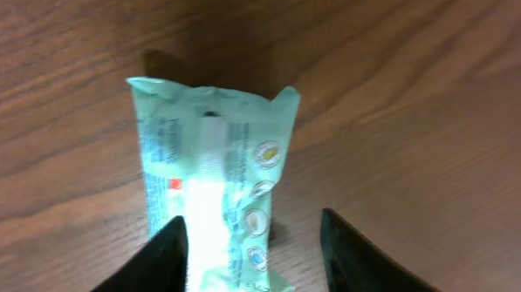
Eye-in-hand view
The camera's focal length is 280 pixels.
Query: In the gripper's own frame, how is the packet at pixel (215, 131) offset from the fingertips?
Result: 1.4 centimetres to the left, 2.1 centimetres up, 4.0 centimetres forward
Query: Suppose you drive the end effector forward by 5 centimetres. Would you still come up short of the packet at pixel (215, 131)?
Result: no
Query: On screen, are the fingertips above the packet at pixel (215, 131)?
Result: no
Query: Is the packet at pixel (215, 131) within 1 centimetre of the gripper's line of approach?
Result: no
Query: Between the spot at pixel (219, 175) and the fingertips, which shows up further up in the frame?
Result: the spot at pixel (219, 175)
